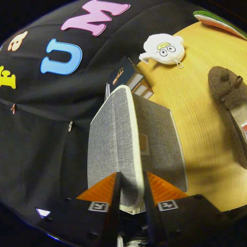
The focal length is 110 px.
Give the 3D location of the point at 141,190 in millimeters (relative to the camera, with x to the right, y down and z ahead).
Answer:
(19, 89, 106)

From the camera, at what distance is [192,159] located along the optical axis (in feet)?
0.768

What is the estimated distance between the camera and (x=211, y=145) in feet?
0.654

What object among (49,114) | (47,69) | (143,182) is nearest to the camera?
(143,182)

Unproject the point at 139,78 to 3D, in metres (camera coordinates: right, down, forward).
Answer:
(0.051, -0.175, 0.352)

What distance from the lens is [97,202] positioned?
0.213 feet

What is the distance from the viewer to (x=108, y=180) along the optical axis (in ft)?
0.386

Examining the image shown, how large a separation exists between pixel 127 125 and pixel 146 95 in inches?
11.71

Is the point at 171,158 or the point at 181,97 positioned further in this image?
the point at 181,97

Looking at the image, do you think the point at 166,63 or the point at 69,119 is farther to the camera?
the point at 69,119

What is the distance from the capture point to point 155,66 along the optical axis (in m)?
0.452

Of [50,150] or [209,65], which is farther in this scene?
[50,150]

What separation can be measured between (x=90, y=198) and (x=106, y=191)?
0.021 m

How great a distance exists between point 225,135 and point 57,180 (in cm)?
112.7

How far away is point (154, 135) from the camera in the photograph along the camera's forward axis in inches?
8.63

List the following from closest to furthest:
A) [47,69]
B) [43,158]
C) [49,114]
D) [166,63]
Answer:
[166,63] → [47,69] → [43,158] → [49,114]

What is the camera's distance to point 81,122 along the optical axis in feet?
3.714

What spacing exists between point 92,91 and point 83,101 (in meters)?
0.151

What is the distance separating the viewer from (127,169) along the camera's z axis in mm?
135

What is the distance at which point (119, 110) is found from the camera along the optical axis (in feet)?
0.652

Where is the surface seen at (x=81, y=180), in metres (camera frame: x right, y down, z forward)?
(-0.391, 0.581, 0.850)

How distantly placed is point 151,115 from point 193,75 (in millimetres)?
220

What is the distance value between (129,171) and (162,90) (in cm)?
35.8
